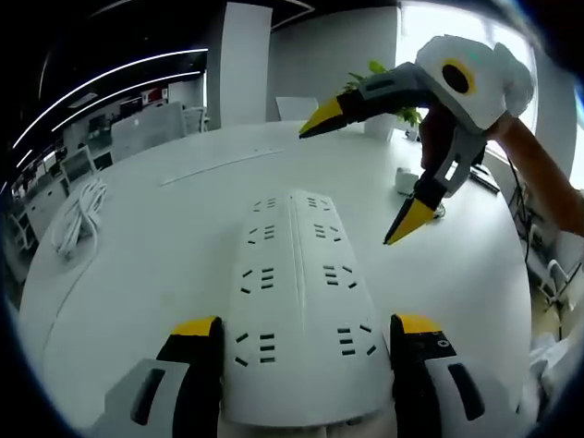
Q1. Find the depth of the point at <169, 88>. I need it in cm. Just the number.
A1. 344.7

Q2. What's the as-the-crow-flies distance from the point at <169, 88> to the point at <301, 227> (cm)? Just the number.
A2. 572.7

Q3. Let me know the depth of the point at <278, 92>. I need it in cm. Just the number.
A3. 289.4

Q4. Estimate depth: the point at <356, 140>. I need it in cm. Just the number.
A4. 62.3

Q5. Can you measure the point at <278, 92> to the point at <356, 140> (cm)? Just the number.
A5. 301.6

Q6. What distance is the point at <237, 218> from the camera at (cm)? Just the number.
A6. 22.1

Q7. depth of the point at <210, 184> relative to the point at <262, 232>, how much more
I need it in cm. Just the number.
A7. 14.4

